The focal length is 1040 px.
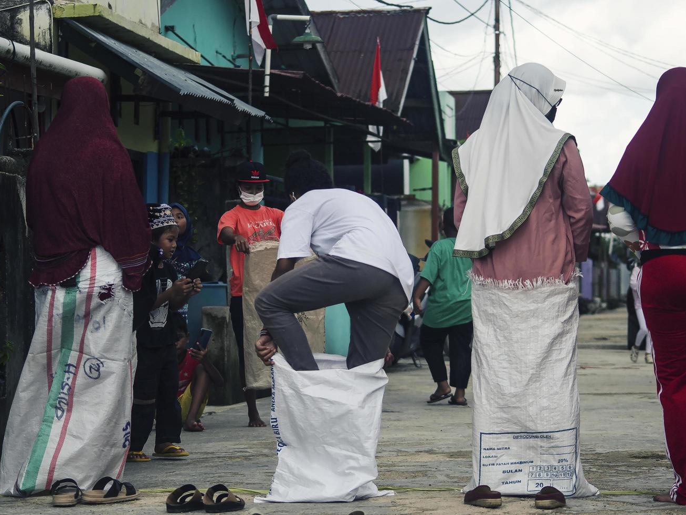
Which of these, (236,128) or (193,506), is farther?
(236,128)

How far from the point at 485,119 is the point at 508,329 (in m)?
1.02

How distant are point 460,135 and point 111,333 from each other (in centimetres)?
3446

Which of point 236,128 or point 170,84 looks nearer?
point 170,84

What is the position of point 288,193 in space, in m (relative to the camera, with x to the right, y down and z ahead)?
(-0.29, -0.34, 5.50)

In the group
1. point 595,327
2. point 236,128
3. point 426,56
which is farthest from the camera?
point 595,327

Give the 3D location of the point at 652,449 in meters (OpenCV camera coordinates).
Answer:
(1.91, 1.18, 6.41)

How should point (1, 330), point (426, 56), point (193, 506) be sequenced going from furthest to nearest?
1. point (426, 56)
2. point (1, 330)
3. point (193, 506)

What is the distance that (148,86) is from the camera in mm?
8834

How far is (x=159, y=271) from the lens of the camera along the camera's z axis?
6386 mm

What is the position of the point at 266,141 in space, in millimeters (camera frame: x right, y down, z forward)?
(-1319, -2005, 17924)

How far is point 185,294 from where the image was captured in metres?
6.13

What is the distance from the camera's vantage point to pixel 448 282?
9.71 meters

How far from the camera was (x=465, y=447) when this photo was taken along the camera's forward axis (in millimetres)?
6634

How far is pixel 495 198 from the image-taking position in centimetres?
486

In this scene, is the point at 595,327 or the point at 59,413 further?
the point at 595,327

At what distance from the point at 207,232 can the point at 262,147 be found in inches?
218

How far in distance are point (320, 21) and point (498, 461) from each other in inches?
764

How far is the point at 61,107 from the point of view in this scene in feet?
17.0

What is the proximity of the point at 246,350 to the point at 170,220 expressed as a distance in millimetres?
1441

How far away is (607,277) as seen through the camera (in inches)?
1975

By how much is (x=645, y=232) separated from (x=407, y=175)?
85.1 feet

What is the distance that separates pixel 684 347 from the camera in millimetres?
4677
